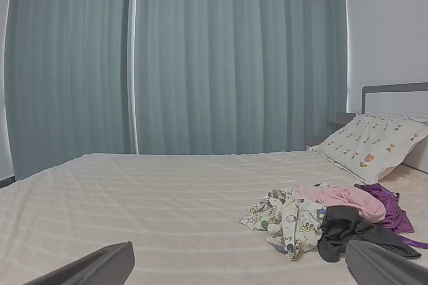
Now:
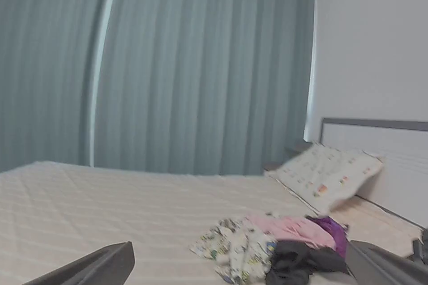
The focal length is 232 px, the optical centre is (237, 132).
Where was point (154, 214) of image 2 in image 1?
[203, 193]
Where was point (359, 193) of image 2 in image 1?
[406, 161]
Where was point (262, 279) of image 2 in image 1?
[315, 247]
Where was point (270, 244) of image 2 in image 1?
[320, 211]
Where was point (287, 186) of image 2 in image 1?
[332, 159]
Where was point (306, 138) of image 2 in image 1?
[348, 109]
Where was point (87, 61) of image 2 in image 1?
[122, 55]
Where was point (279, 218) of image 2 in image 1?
[327, 187]
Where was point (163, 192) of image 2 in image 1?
[209, 172]
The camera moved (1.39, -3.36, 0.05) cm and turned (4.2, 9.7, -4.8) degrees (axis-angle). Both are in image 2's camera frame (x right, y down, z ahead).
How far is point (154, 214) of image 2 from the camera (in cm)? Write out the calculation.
Match in image 1: (203, 193)
Lens distortion: too large to triangulate
Depth by eye ≈ 84.8 cm
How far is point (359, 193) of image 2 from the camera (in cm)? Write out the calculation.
Match in image 1: (406, 161)
Lens distortion: too large to triangulate
Depth by eye ≈ 117.3 cm
